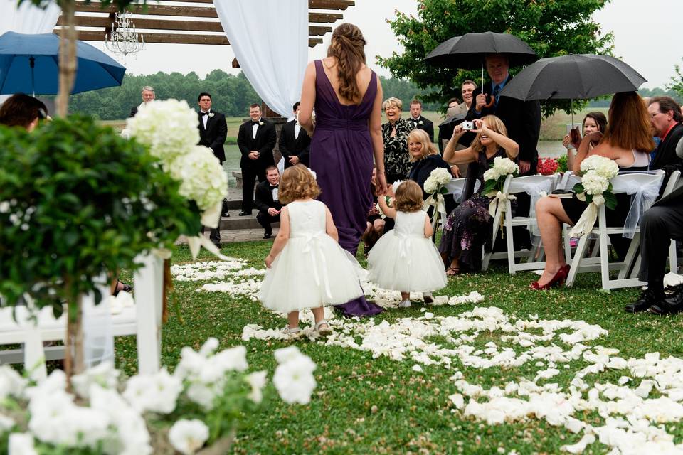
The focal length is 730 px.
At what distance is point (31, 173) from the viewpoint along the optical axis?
5.94 ft

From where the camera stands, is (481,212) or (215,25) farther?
(215,25)

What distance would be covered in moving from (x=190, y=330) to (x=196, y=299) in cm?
141

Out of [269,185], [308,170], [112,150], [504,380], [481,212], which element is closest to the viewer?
[112,150]

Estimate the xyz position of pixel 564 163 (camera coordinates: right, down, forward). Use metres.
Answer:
(6.81, -1.95, 22.38)

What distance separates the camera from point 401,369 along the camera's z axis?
13.5 ft

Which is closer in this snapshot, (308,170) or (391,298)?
(308,170)

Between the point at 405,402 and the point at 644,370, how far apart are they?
1.37 m

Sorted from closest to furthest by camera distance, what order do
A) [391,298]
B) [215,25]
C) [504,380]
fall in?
[504,380] → [391,298] → [215,25]

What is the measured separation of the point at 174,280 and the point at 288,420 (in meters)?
4.94

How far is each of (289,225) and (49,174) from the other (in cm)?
319

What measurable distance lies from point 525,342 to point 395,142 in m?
5.33

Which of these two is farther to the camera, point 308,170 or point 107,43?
point 107,43

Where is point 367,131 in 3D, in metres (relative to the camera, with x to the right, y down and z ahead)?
(0.20, -0.76, 5.78)

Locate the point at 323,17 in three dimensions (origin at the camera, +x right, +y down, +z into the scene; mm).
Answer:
(-361, -4189, 14594)

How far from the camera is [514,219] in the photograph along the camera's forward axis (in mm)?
7594

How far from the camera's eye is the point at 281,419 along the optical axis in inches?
131

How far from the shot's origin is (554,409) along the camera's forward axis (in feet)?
11.0

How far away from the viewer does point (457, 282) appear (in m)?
7.23

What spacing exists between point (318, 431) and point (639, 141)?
4.51 metres

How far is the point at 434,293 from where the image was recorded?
665 cm

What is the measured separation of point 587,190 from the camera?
20.3 feet

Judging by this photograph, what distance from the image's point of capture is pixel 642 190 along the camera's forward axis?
616 centimetres
